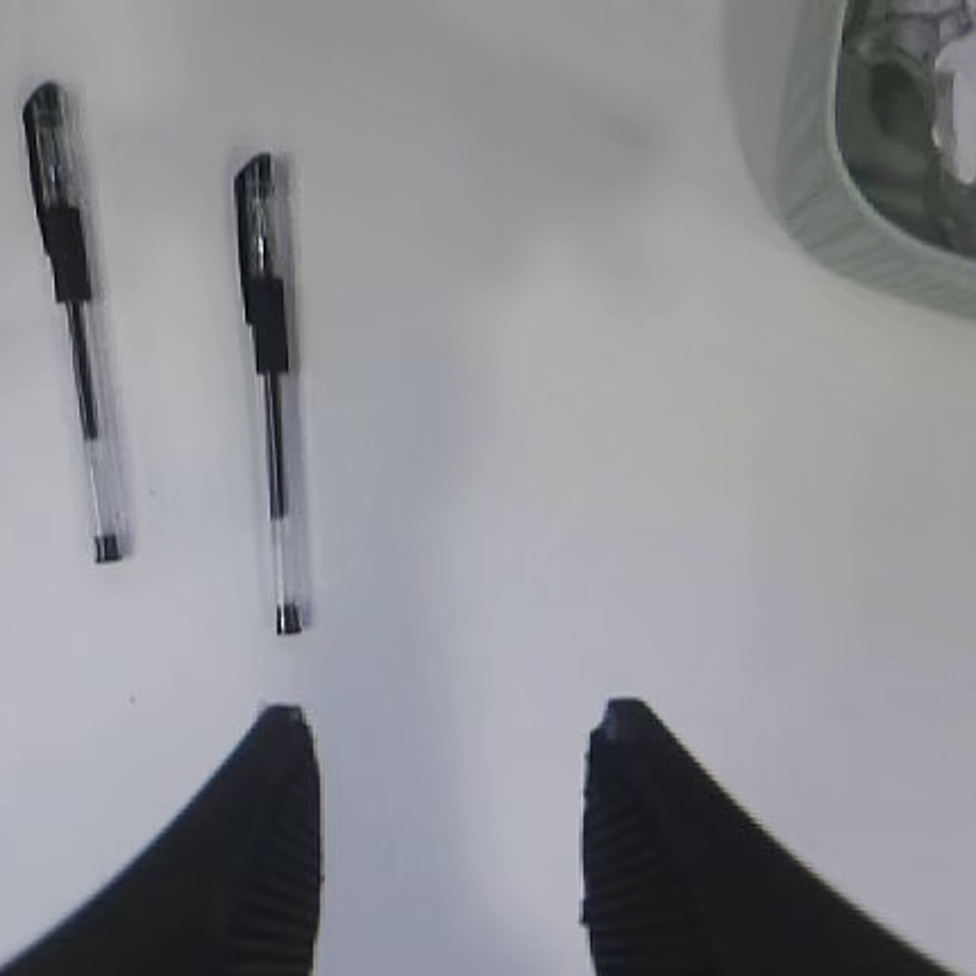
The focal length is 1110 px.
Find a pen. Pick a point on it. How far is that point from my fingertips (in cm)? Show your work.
Where the fingertips would meet: pixel (443, 735), depth ~ 12.1 cm
Pen: pixel (48, 125), depth ~ 34.5 cm
Ahead = object depth - fingertip depth = 34.5 - 12.1 = 22.4 cm
Right of the fingertips ~ -12.3 cm
Down from the fingertips ~ -14.1 cm
Distance = sqrt(ahead**2 + right**2 + down**2) = sqrt(22.4**2 + (-12.3)**2 + (-14.1)**2) = 29.2 cm
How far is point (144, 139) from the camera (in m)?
0.350
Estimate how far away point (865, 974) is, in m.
0.070
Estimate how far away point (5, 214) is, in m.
0.352
